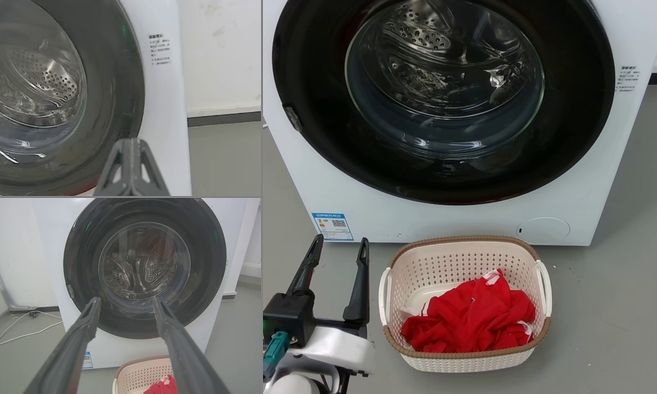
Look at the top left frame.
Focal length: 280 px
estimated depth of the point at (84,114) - 48 cm
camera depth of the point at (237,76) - 105 cm
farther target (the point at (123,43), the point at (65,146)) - the point at (65,146)
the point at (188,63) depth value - 106 cm
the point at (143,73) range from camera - 41 cm
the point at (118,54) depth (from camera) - 40 cm
